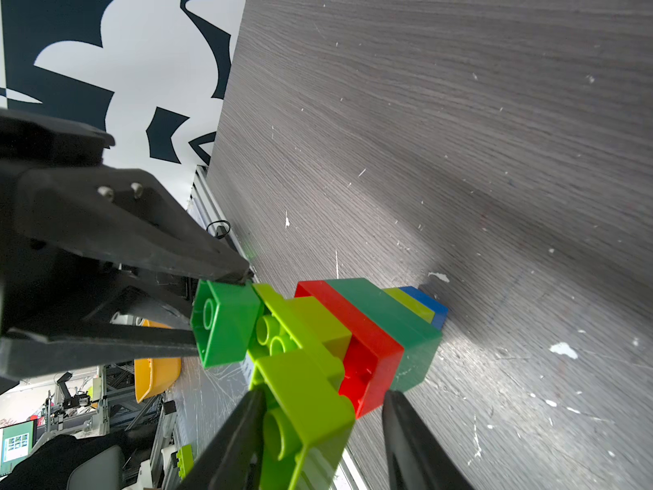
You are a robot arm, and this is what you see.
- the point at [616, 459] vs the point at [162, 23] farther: The point at [162, 23]
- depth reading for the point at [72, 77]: 0.48 m
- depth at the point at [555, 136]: 0.15 m
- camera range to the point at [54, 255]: 0.12 m
